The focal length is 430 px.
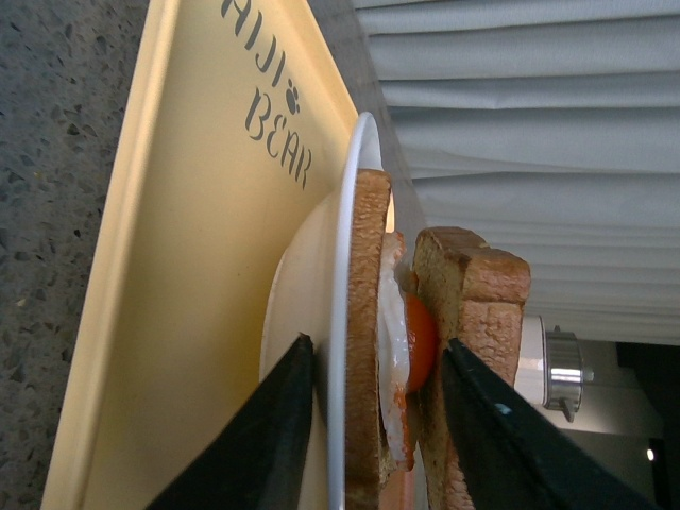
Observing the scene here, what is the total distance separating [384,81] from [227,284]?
33.1 cm

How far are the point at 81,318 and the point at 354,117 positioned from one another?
213mm

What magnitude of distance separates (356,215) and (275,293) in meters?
0.04

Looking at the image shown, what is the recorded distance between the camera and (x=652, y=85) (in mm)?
364

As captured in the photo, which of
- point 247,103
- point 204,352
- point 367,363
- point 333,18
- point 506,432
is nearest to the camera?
point 506,432

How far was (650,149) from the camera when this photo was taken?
44.2cm

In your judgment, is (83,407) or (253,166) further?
(253,166)

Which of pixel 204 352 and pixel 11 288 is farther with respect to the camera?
pixel 204 352

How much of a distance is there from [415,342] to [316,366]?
0.04 m

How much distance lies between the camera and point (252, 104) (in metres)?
0.16

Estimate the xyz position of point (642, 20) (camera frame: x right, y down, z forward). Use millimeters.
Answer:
(221, -175, 308)

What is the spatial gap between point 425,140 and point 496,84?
11.7 cm

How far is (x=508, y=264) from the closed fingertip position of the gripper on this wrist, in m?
0.04

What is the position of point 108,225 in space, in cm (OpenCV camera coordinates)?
(-4.9, -0.7, 8.9)

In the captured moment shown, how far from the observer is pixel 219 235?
0.455ft

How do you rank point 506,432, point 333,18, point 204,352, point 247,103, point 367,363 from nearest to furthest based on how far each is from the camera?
point 506,432, point 367,363, point 204,352, point 247,103, point 333,18

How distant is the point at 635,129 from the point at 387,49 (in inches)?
10.77

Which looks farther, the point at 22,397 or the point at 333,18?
the point at 333,18

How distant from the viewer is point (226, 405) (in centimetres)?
14.1

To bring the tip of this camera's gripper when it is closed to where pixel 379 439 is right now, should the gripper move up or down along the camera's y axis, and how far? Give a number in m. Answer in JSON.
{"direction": "down", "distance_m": 0.024}

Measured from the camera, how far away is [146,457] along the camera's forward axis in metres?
0.10

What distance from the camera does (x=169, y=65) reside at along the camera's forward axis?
0.12 metres

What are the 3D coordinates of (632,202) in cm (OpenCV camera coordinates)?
(40.6, -7.9, 58.2)

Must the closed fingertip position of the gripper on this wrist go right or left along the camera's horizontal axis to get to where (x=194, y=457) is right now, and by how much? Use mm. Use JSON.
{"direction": "left", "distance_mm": 31}

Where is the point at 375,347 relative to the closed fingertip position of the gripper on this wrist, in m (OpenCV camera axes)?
(0.000, 0.001, 0.004)

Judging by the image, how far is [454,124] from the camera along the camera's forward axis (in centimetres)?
47.3

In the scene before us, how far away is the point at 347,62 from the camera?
0.970 feet
